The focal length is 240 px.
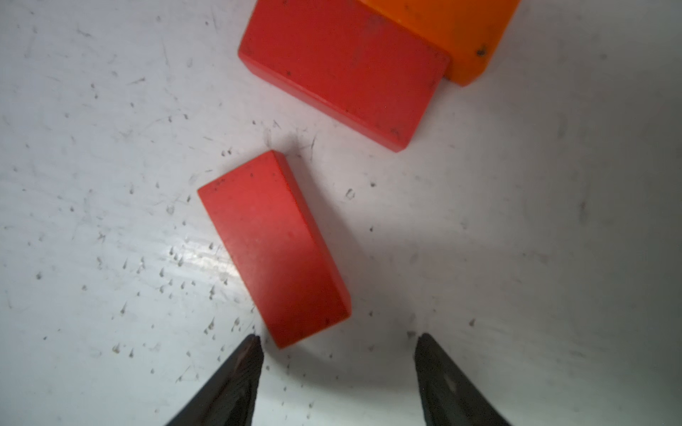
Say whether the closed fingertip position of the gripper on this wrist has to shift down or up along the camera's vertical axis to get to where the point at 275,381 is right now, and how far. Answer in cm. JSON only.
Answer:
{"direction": "down", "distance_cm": 1.9}

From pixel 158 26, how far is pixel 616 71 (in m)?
0.169

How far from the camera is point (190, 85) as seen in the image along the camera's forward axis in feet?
0.295

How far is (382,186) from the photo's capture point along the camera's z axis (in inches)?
3.67

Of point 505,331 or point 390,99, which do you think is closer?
point 390,99

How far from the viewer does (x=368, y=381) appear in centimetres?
10.4

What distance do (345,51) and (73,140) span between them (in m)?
0.109

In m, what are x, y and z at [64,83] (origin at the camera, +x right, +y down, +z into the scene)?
(-0.104, -0.045, 0.090)

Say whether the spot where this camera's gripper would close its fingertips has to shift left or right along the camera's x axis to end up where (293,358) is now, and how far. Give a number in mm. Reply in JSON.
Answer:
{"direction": "left", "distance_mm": 20}

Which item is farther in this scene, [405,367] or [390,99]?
[405,367]

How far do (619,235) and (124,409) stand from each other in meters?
0.221

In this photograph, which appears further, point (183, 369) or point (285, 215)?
point (183, 369)

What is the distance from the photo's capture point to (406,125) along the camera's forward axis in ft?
0.251

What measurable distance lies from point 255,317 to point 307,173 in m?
0.061

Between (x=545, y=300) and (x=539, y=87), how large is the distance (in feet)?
0.257

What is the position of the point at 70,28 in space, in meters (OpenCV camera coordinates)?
(-0.099, -0.063, 0.088)

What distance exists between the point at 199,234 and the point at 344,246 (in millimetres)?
59

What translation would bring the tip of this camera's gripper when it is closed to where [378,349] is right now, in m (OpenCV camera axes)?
(0.016, 0.004, 0.007)

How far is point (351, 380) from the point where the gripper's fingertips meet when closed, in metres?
0.020

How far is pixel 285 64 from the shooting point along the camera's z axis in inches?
2.97

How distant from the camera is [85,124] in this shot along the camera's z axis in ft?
0.302

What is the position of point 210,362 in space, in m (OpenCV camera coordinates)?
(-0.056, 0.061, 0.104)

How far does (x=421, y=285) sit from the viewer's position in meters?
0.098

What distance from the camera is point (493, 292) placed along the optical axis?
9.8cm

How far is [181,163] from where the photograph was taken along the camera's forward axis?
0.093m
